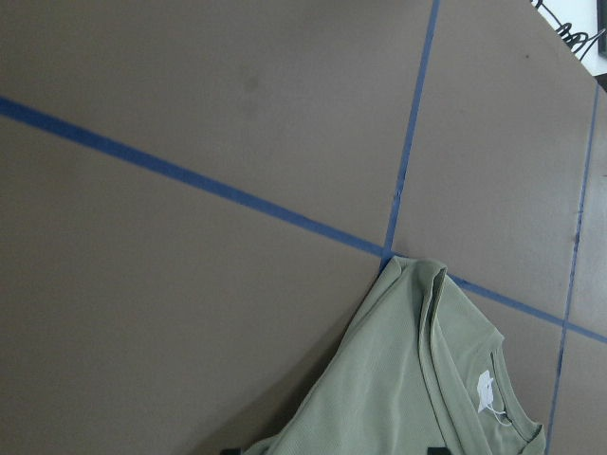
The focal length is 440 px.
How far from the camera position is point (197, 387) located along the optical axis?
0.304 m

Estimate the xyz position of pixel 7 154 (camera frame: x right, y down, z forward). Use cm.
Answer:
(-16.2, -4.2, 24.0)

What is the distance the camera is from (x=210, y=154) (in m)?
0.310

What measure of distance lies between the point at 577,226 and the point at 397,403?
0.436 metres

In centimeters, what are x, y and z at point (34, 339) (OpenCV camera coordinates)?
(-15.1, 6.2, 24.6)

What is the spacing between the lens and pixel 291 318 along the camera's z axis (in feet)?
1.150

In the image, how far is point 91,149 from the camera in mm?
265

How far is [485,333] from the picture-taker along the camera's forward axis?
1.680 feet

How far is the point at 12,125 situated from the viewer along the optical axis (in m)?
0.242

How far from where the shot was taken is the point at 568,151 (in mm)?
646

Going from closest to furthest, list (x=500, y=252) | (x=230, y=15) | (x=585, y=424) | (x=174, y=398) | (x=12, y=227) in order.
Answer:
(x=12, y=227) < (x=174, y=398) < (x=230, y=15) < (x=500, y=252) < (x=585, y=424)

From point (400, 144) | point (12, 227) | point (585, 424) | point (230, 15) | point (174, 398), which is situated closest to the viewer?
point (12, 227)

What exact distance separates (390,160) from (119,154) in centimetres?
24.3

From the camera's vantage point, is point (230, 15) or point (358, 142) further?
point (358, 142)

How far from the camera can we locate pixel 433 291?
17.74 inches

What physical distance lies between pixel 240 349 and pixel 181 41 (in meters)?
0.220

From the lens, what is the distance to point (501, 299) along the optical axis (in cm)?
53.3

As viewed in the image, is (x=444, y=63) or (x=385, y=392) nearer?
(x=385, y=392)

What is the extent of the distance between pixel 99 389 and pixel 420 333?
294 millimetres

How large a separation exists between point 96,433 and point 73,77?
213mm

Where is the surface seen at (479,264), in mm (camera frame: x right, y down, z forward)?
(199, 40, 500)

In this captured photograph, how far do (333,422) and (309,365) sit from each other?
0.056 m

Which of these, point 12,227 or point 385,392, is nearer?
point 12,227
